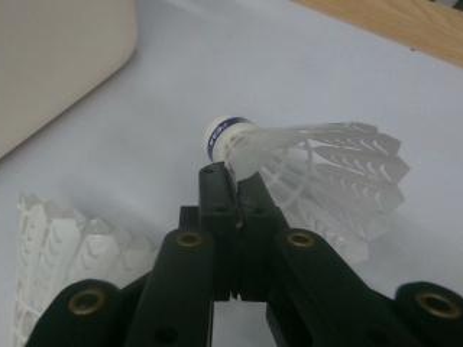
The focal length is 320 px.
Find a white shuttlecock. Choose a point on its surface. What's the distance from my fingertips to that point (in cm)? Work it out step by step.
Where the fingertips would meet: pixel (219, 191), depth: about 11.2 cm
White shuttlecock: pixel (332, 169), depth: about 12.9 cm
Forward = object depth - fingertip depth = 12.9 - 11.2 = 1.7 cm
Right of the fingertips: about 4.7 cm
Down from the fingertips: about -0.8 cm
Straight-line distance = sqrt(forward^2 + right^2 + down^2) = sqrt(1.7^2 + 4.7^2 + (-0.8)^2) = 5.1 cm
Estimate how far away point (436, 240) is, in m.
0.145
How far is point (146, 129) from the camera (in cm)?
18.4
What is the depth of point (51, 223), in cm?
9.4
